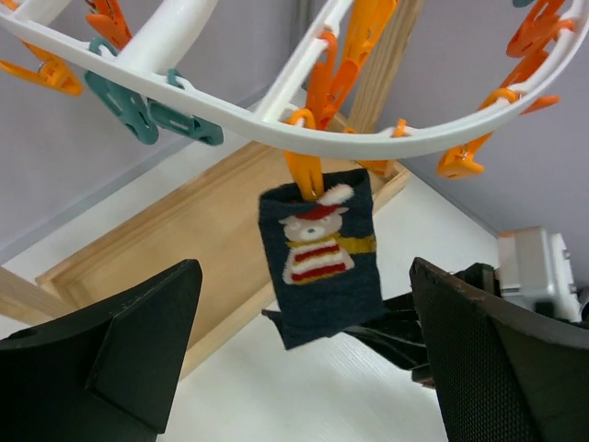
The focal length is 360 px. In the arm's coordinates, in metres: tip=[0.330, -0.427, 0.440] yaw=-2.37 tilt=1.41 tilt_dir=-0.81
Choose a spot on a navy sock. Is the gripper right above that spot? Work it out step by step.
Navy sock: pixel (320, 259)
Going straight down, the gripper lands at: (278, 385)
Offset right in the image ≈ 0.021 m
Offset up in the image ≈ 0.047 m
Image right, in the arm's axes = (cos(yaw), sin(yaw)) = (cos(-2.37), sin(-2.37)) = (-0.717, -0.697)
Image up, in the arm's axes = (-sin(yaw), cos(yaw)) = (0.697, -0.717)
Move = offset right × image right + offset up × image up = 0.021 × (-0.717, -0.697) + 0.047 × (0.697, -0.717) = (0.018, -0.048) m
Goal = tip + move = (0.330, -0.427) + (0.018, -0.048) = (0.348, -0.475) m
Length of the move = √(0.018² + (-0.048)²) = 0.051 m
Lined up (within 0.02 m)? 0.051 ≥ 0.02, so no
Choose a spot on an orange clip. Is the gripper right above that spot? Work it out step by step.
Orange clip: pixel (306, 174)
Going straight down, the gripper lands at: (278, 385)
Offset right in the image ≈ 0.005 m
Offset up in the image ≈ 0.074 m
Image right, in the arm's axes = (cos(yaw), sin(yaw)) = (cos(-2.37), sin(-2.37)) = (-0.717, -0.697)
Image up, in the arm's axes = (-sin(yaw), cos(yaw)) = (0.697, -0.717)
Move = offset right × image right + offset up × image up = 0.005 × (-0.717, -0.697) + 0.074 × (0.697, -0.717) = (0.048, -0.057) m
Goal = tip + move = (0.330, -0.427) + (0.048, -0.057) = (0.378, -0.484) m
Length of the move = √(0.048² + (-0.057)²) = 0.075 m
Lined up (within 0.02 m)? 0.075 ≥ 0.02, so no
